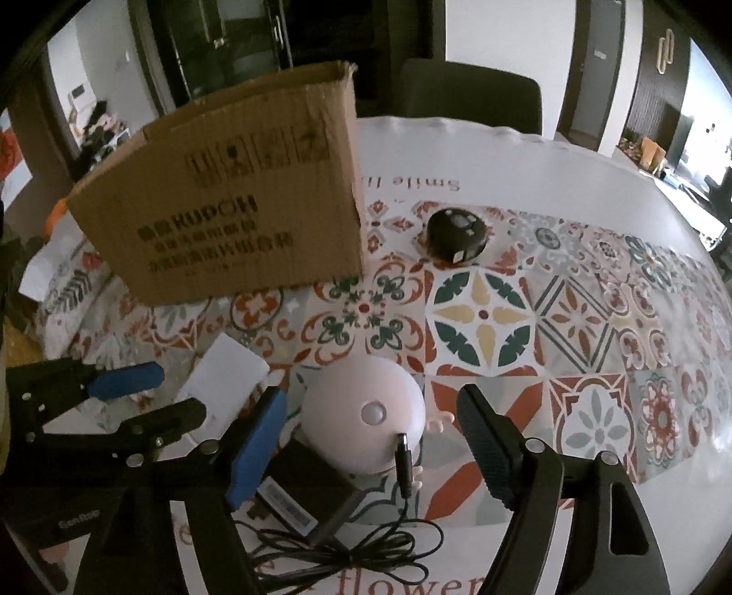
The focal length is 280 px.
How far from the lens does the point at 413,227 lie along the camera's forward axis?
0.260m

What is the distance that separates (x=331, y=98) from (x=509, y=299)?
19.1cm

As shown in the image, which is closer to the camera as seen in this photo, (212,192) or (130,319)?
(212,192)

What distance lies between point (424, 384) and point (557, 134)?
3547mm

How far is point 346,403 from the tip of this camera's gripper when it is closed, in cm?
2.1

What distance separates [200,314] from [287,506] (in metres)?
0.182

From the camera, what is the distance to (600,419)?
0.148 metres

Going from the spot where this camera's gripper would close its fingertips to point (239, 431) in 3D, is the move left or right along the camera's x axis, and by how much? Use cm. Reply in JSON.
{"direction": "left", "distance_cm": 4.5}

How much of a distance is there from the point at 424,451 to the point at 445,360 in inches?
2.49

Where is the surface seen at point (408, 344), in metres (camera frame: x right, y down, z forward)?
(0.027, 0.020, 0.195)

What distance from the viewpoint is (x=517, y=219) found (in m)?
0.262

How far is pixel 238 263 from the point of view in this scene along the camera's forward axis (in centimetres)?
19.3

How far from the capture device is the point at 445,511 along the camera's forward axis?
134mm

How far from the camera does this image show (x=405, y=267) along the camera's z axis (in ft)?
0.761

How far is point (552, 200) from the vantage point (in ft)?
0.932

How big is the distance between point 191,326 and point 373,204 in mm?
218

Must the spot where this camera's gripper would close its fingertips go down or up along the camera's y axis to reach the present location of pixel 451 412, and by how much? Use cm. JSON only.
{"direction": "down", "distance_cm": 2.5}

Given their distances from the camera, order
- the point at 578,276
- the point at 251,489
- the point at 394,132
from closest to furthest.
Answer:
the point at 251,489 → the point at 578,276 → the point at 394,132

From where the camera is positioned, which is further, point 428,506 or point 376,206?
point 376,206

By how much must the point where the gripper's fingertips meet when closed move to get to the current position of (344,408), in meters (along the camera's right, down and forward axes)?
(-0.015, 0.012, 0.011)

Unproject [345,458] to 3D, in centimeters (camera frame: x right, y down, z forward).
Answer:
(-1.3, 7.5, 13.3)

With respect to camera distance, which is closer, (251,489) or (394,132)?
(251,489)

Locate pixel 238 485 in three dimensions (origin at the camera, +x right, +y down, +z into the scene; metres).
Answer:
(-0.037, 0.048, 0.063)

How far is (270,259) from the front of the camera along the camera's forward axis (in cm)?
19.4

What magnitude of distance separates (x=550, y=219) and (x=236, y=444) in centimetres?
34.7

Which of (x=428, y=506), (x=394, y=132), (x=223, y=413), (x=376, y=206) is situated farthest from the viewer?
(x=394, y=132)

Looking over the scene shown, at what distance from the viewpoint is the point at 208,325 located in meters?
0.215
